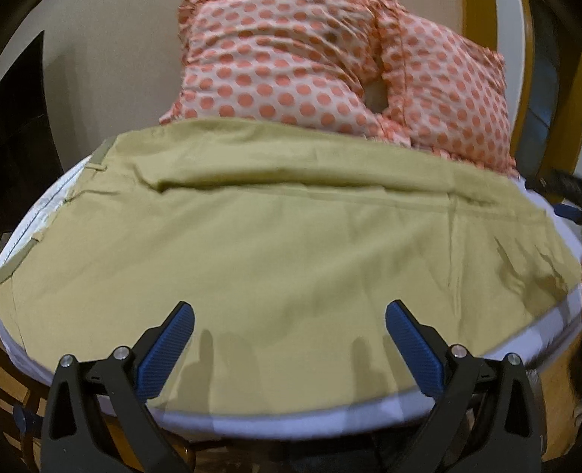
Of the pants at (292, 227) and the white-sheeted mattress at (292, 422), which sits deeper in the scene? -> The pants is deeper.
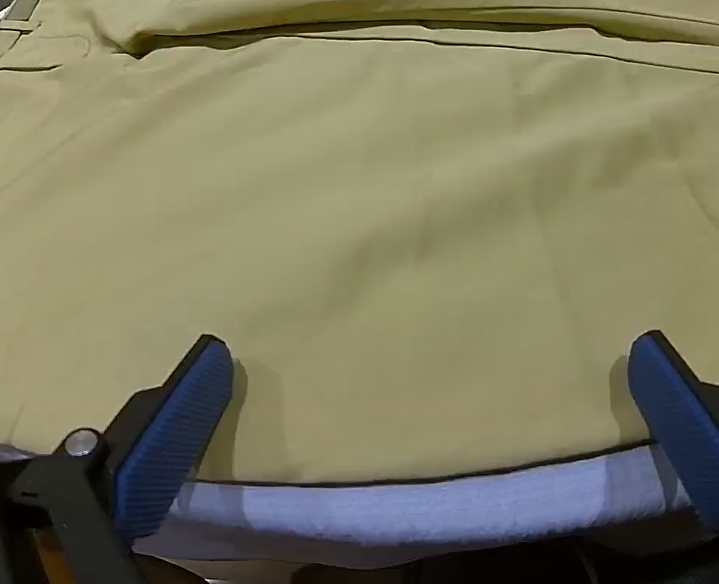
Of the point at (650, 348) and the point at (97, 297), which sits deeper in the scene? -> The point at (97, 297) is deeper.
